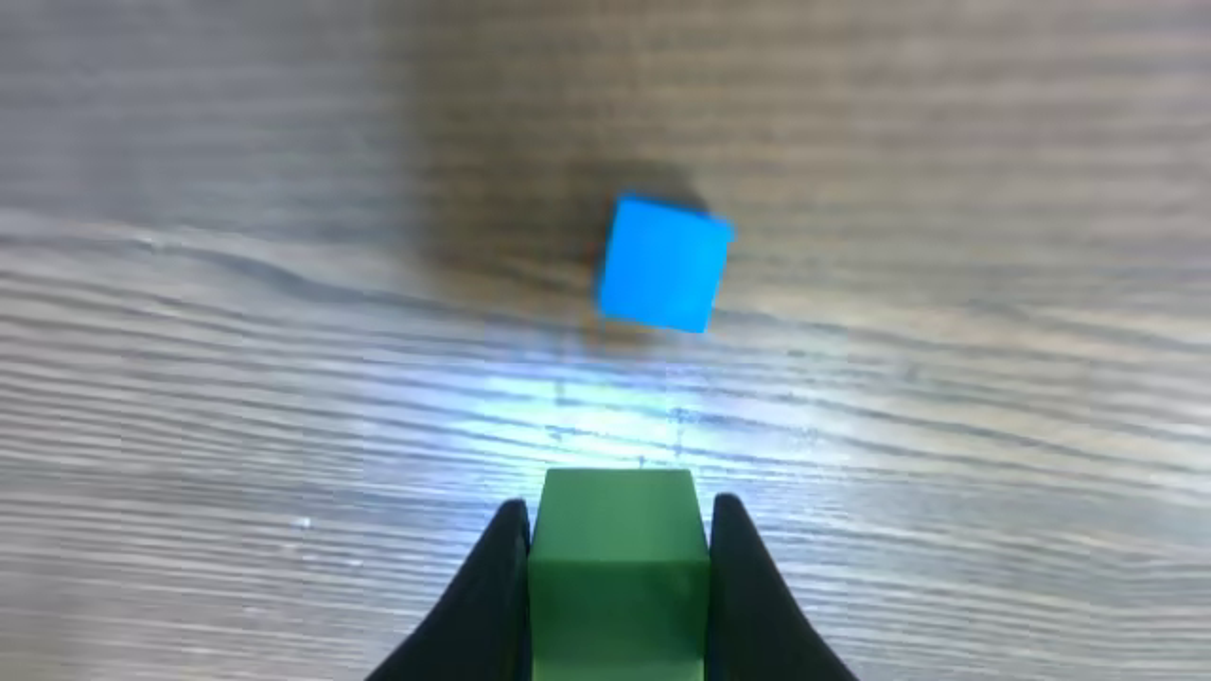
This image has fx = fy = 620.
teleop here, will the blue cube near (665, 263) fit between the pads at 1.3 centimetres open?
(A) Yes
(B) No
(B)
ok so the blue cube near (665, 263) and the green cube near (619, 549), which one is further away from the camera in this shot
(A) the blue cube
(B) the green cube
(A)
